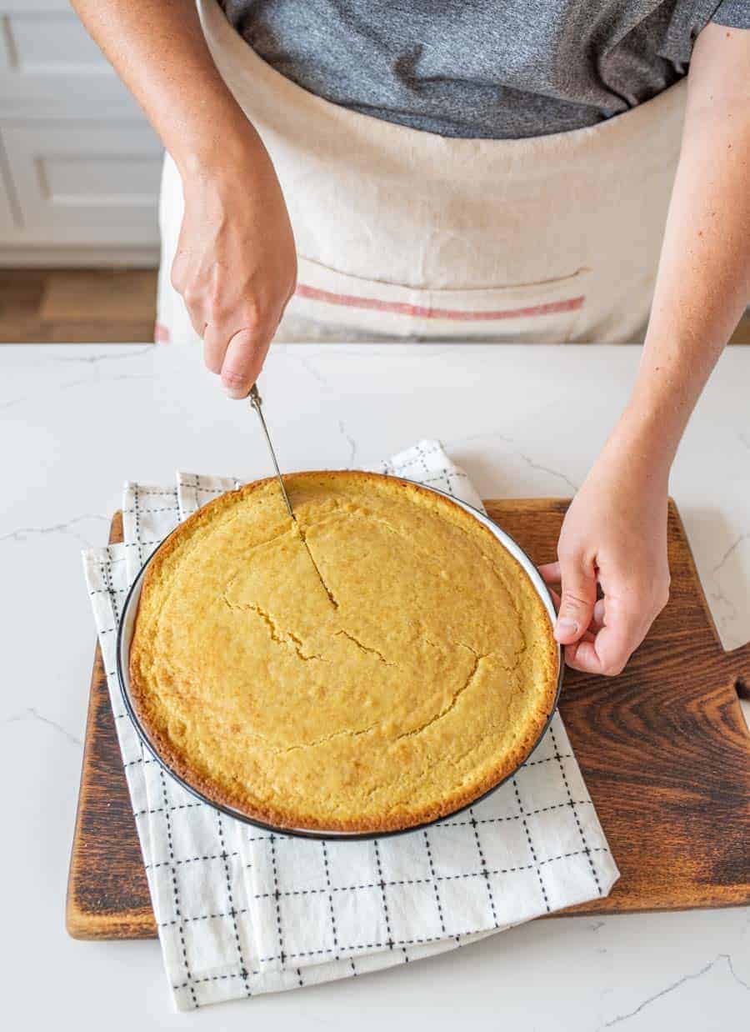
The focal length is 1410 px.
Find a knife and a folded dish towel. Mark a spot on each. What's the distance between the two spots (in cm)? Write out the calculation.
Knife: at (259, 410), depth ~ 86.1 cm
Folded dish towel: at (335, 887), depth ~ 76.9 cm
Difference across the image ~ 27.0 cm
Depth difference = 86.1 - 76.9 = 9.2 cm
Distance = sqrt(difference across the image**2 + depth difference**2) = sqrt(27.0**2 + 9.2**2) = 28.5 cm
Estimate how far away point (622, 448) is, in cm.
85.1
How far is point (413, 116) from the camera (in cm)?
96.3
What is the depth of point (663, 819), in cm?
81.6
